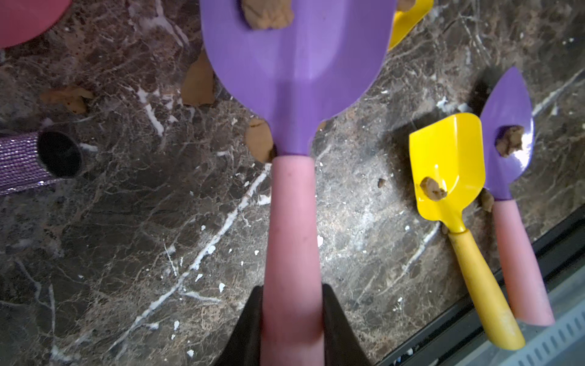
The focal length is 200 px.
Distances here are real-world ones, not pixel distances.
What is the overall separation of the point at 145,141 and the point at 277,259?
0.166 metres

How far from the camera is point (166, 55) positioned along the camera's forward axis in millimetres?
171

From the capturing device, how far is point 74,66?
0.544 ft

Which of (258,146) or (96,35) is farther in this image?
(96,35)

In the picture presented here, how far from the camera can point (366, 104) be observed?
0.620 ft

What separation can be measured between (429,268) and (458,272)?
0.033 meters

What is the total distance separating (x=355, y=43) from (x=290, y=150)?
5.2 centimetres

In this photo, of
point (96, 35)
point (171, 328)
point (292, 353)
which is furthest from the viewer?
point (171, 328)

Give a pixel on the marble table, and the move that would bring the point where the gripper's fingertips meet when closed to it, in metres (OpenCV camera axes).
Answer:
[126,253], offset (-0.144, 0.014, 0.089)

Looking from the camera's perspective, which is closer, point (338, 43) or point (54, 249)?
point (338, 43)

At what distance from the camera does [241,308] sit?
0.199m

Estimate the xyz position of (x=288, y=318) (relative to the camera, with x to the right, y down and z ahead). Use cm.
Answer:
(0.1, 4.4, 6.9)

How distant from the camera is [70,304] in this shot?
18.5cm

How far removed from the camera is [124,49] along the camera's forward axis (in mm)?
168

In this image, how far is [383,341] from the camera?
21.6 centimetres

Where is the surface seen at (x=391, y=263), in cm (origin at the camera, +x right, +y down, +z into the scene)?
(10.6, 8.2, 20.8)

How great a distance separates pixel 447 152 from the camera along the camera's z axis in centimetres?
19.0

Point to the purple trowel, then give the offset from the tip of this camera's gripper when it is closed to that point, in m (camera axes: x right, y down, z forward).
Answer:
[297, 79], offset (0.004, -0.089, -0.009)
